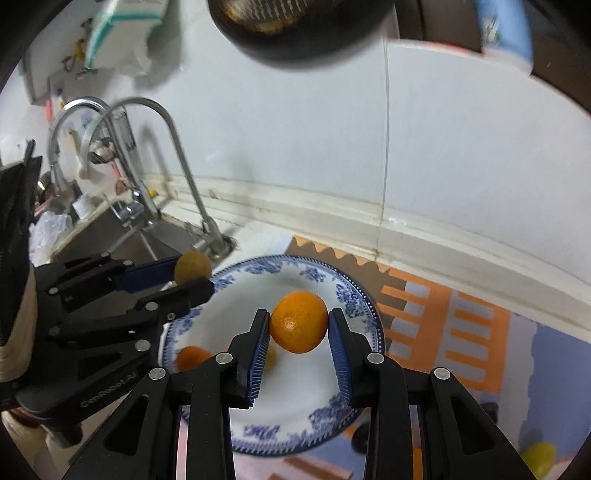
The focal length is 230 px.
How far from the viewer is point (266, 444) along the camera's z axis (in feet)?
0.414

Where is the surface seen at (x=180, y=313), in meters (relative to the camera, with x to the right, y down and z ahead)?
(-0.069, 0.035, 0.117)

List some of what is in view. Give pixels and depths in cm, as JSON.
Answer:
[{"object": "orange", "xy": [298, 321], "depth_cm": 10.6}]

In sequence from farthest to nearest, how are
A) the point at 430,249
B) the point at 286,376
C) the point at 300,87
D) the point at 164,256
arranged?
the point at 164,256 → the point at 430,249 → the point at 300,87 → the point at 286,376

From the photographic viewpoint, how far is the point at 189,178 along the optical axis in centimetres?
25.5

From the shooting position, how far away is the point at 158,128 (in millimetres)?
378

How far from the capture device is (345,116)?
20.0 cm

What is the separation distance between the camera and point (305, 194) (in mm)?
300

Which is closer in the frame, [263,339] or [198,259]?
[263,339]

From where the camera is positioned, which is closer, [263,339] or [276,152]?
[263,339]

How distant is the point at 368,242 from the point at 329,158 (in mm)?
113

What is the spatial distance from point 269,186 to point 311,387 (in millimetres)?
272

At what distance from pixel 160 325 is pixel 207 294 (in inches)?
1.80

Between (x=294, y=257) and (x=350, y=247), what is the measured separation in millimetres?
73

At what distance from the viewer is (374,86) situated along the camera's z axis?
0.163 m

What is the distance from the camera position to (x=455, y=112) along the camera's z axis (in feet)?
0.448

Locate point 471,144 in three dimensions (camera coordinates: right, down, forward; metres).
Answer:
(0.158, -0.101, 0.146)

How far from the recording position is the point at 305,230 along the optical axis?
12.65 inches
